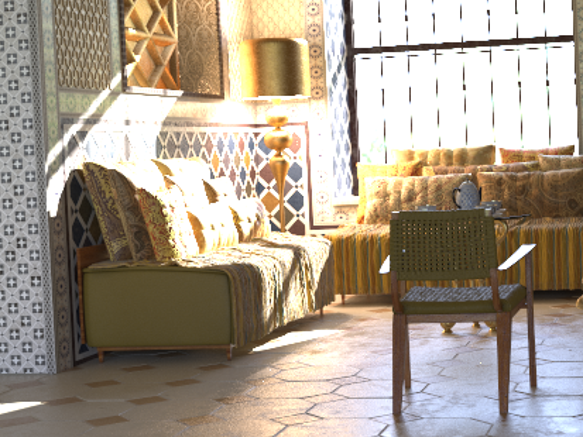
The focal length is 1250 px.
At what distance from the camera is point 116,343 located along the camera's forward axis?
1001 cm

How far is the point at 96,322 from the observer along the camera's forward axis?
10.0m

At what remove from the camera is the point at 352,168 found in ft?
49.6

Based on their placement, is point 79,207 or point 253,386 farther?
point 79,207

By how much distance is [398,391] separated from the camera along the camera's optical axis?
7.51m

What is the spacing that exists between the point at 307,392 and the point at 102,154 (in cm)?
331

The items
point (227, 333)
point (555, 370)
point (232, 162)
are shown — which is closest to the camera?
point (555, 370)

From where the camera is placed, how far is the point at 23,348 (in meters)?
9.82

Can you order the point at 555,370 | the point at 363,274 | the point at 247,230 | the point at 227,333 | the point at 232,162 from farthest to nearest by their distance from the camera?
the point at 232,162, the point at 363,274, the point at 247,230, the point at 227,333, the point at 555,370

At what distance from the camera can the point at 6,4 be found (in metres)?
9.68

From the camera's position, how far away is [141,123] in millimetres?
11415

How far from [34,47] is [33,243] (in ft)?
4.83

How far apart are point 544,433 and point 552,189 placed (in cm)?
631

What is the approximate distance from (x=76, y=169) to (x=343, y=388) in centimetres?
313

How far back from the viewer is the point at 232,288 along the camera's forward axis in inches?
381

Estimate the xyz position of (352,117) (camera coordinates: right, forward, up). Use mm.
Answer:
(732, 15074, 1218)

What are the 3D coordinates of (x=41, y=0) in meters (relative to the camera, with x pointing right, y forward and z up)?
(-1.88, 9.73, 1.66)

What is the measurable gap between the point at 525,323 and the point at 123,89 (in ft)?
13.3

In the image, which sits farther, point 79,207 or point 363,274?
point 363,274

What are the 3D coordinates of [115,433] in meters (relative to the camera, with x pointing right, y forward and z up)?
(-1.01, 7.50, -1.25)

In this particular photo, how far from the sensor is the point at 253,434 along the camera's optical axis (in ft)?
23.6

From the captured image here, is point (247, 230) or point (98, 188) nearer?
point (98, 188)

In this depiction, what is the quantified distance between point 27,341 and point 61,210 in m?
1.02
